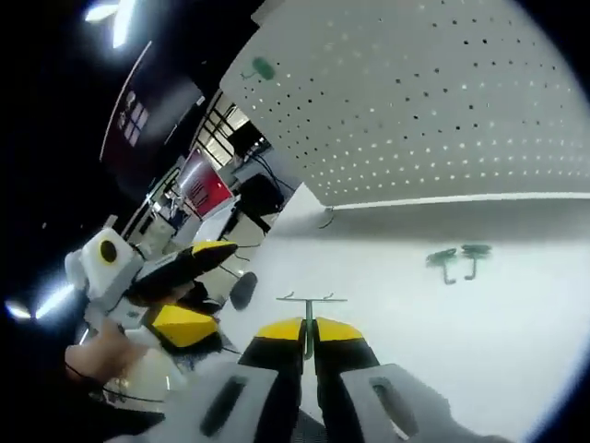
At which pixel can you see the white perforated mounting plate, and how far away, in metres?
(442, 101), 0.150 metres

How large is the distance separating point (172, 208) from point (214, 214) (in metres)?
4.145

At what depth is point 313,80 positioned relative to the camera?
21.2 centimetres

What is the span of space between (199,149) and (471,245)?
739 millimetres

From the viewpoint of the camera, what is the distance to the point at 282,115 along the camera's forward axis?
29.0 cm

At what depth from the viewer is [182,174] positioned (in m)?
0.694

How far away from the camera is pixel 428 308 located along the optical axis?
18.8cm

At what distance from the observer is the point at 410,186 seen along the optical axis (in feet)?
0.934

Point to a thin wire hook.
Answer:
(310, 301)

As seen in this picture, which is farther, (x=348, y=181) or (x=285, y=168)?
(x=285, y=168)

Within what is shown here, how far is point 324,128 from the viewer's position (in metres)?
0.279

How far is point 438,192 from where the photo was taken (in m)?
0.260

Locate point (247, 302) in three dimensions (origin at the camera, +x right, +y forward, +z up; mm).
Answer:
(-140, 422, -178)

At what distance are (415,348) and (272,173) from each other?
2420 millimetres

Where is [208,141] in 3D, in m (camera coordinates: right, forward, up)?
(-2.772, 4.638, 2.408)

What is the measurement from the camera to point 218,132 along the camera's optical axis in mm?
4439

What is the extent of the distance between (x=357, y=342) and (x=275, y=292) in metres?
0.339

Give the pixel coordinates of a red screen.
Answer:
[205, 189]

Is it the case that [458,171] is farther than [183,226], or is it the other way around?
[183,226]

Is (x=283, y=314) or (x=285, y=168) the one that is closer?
(x=283, y=314)

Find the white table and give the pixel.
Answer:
(479,323)
